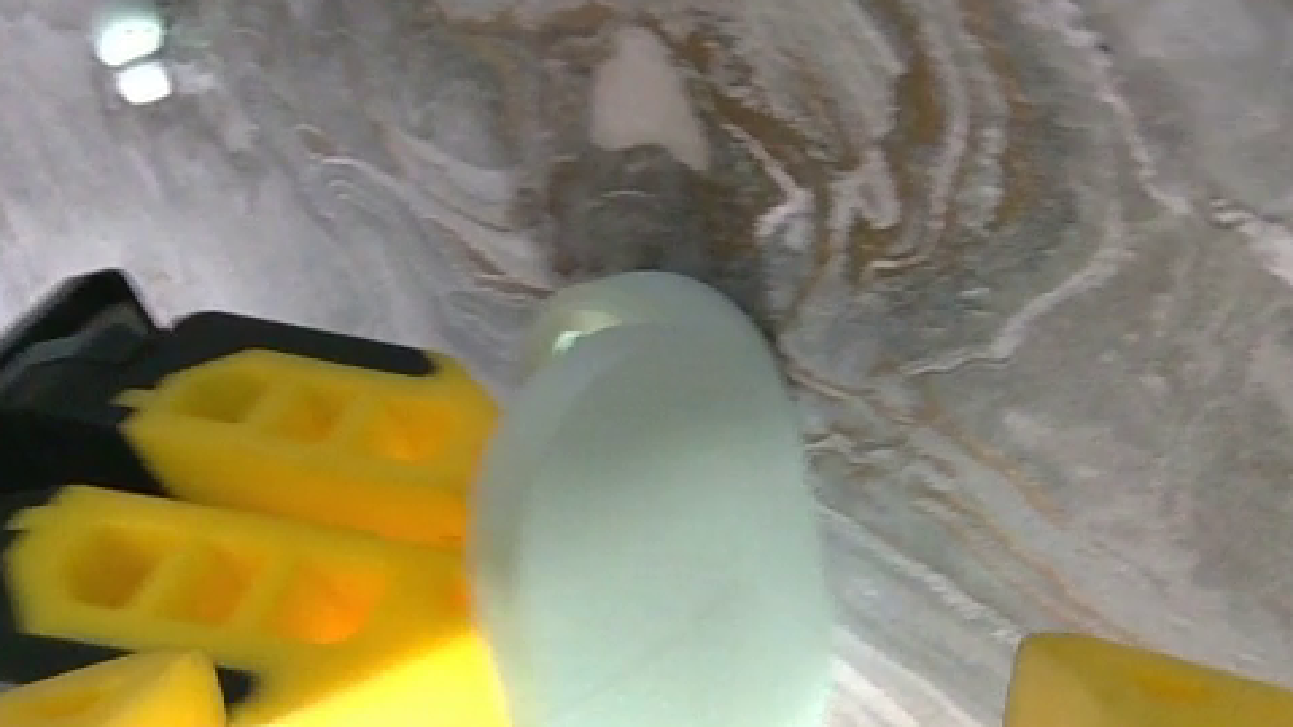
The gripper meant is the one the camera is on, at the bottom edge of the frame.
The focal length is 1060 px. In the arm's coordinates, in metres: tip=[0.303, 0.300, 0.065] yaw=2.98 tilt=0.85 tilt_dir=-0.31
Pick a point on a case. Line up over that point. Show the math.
Case: pixel (655, 577)
Where the gripper would land: (763, 601)
Offset right in the picture ≈ -0.007 m
Offset up in the picture ≈ 0.004 m
Picture right, in the arm's axes = (cos(yaw), sin(yaw)) = (cos(2.98), sin(2.98)) = (-0.987, 0.161)
Picture up, in the arm's axes = (-sin(yaw), cos(yaw)) = (-0.161, -0.987)
Move = offset right × picture right + offset up × picture up = -0.007 × (-0.987, 0.161) + 0.004 × (-0.161, -0.987) = (0.006, -0.005) m
New position = tip + move = (0.303, 0.300) + (0.006, -0.005) = (0.309, 0.295) m
Length of the move = √(0.006² + (-0.005)²) = 0.008 m
Lined up already (within 0.02 m)? 0.008 < 0.02, so yes
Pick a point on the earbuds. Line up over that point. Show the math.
Earbuds: pixel (133, 57)
Where the gripper would land: (763, 601)
Offset right in the picture ≈ -0.208 m
Offset up in the picture ≈ 0.039 m
Picture right, in the arm's axes = (cos(yaw), sin(yaw)) = (cos(2.98), sin(2.98)) = (-0.987, 0.161)
Picture up, in the arm's axes = (-sin(yaw), cos(yaw)) = (-0.161, -0.987)
Move = offset right × picture right + offset up × picture up = -0.208 × (-0.987, 0.161) + 0.039 × (-0.161, -0.987) = (0.199, -0.072) m
New position = tip + move = (0.303, 0.300) + (0.199, -0.072) = (0.502, 0.228) m
Length of the move = √(0.199² + (-0.072)²) = 0.212 m
Lined up already (within 0.02 m)? 0.212 ≥ 0.02, so no
